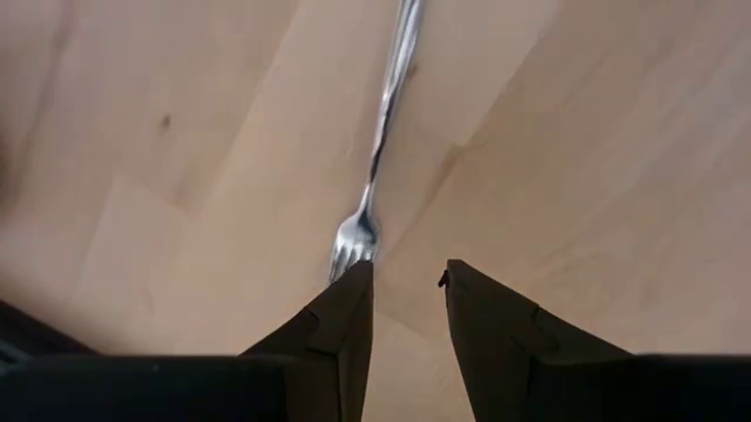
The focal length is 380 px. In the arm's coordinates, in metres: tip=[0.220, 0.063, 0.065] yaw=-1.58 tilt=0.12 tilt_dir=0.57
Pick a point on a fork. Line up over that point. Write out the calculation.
Fork: pixel (372, 176)
Where the gripper would land: (411, 216)
Gap right in the image: about -0.018 m
Gap up in the image: about 0.020 m
Image right, in the arm's axes = (cos(yaw), sin(yaw)) = (cos(-1.58), sin(-1.58)) = (-0.009, -1.000)
Image up, in the arm's axes = (-sin(yaw), cos(yaw)) = (1.000, -0.009)
Move = gap right * image right + gap up * image up = -0.018 * (-0.009, -1.000) + 0.020 * (1.000, -0.009) = (0.020, 0.018) m
Target = tip + move = (0.220, 0.063) + (0.020, 0.018) = (0.240, 0.081) m
Distance to move = sqrt(0.020^2 + 0.018^2) = 0.027 m
Lined up already (within 0.02 m)? 0.027 >= 0.02, so no
